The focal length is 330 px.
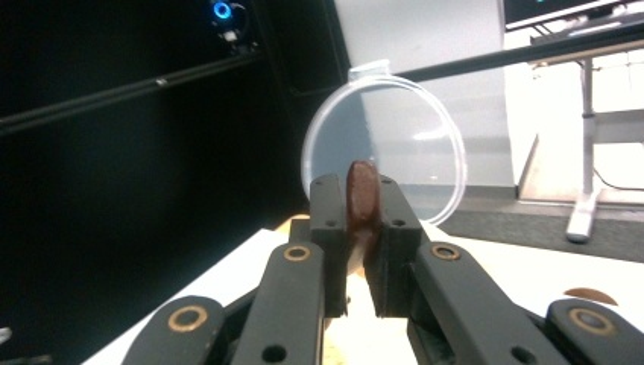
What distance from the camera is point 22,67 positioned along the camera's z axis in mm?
892

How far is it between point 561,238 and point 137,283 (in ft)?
5.61

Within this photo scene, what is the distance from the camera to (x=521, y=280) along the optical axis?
0.41 meters

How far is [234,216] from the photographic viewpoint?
56.90 inches

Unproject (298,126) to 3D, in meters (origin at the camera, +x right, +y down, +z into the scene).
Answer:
(-0.110, -0.262, 1.581)

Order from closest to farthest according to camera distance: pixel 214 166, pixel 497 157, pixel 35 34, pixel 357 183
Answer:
1. pixel 357 183
2. pixel 35 34
3. pixel 214 166
4. pixel 497 157

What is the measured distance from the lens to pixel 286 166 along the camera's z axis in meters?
1.64

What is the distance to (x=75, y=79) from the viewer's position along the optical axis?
0.98 meters

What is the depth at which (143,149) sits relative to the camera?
1144 millimetres

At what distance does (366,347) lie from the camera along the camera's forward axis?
14.31 inches

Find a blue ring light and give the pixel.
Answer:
(222, 11)

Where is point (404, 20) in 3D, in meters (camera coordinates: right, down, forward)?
(0.404, -0.782, 1.594)

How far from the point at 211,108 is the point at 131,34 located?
36.6 cm

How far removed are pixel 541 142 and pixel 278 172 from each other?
1.73 meters

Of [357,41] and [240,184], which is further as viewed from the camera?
[357,41]

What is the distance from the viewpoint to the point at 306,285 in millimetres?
62

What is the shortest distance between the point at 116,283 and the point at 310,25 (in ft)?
4.15

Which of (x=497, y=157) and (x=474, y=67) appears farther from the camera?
(x=497, y=157)
